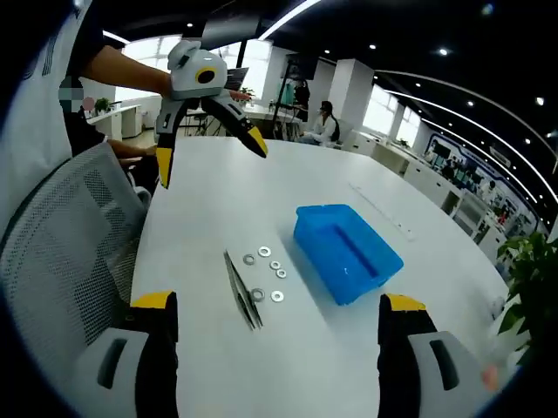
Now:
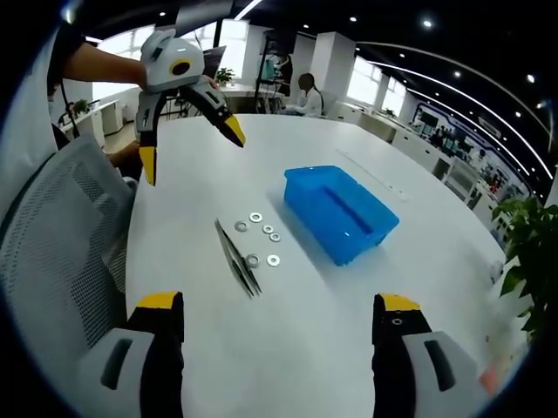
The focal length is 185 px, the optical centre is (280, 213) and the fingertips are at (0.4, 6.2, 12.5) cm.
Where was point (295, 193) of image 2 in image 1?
[305, 231]
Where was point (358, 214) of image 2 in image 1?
[365, 256]
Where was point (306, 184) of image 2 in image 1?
[317, 222]
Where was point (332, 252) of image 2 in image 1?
[336, 292]
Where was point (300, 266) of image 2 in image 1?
[303, 303]
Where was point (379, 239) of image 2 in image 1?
[383, 281]
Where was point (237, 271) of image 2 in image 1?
[241, 304]
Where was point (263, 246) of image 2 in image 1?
[269, 282]
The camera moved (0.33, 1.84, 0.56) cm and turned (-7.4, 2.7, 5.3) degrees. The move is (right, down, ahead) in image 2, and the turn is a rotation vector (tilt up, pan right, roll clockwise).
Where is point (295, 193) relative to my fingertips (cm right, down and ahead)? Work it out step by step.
Match in image 1: (305, 231)
Lens distortion: small
Corrected for the turn = (305, 231) rotated by (7.4, -2.7, -5.3) degrees = (297, 205)
Parallax in y = 205 - 193 = 12 px
Pixels from centre = 205 - 213 = -8 px
Depth = (focal length * move down - pixels from centre * move ahead) / parallax = (185 * 1.84 - (-8) * 0.56) / 12 = (340.4 - (-4.48)) / 12 = 344.88 / 12 = 28.7 cm
Right of the camera = (x - centre x) * depth / focal length = (295 - 280) * 28.7 / 185 = 2.3 cm
Down from the camera = (y - centre y) * depth / focal length = (193 - 213) * 28.7 / 185 = -3.1 cm
From the fingertips = (right, down, depth) - fingertips = (2.3, -3.1, 28.7) - (0.4, 6.2, 12.5) = (1.9, -9.3, 16.2) cm
Would the fingertips close on that exact spot? no
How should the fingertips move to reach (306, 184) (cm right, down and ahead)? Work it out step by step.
Match in image 1: (317, 222)
Lens distortion: small
Corrected for the turn = (317, 222) rotated by (7.4, -2.7, -5.3) degrees = (308, 195)
Parallax in y = 195 - 184 = 11 px
Pixels from centre = 195 - 213 = -18 px
Depth = (focal length * move down - pixels from centre * move ahead) / parallax = (185 * 1.84 - (-18) * 0.56) / 11 = (340.4 - (-10.08)) / 11 = 350.48 / 11 = 31.9 cm
Right of the camera: about 4.6 cm
Down from the camera: about -5.1 cm
From the fingertips = (right, down, depth) - fingertips = (4.6, -5.1, 31.9) - (0.4, 6.2, 12.5) = (4.2, -11.3, 19.4) cm
Would the fingertips close on that exact spot? no
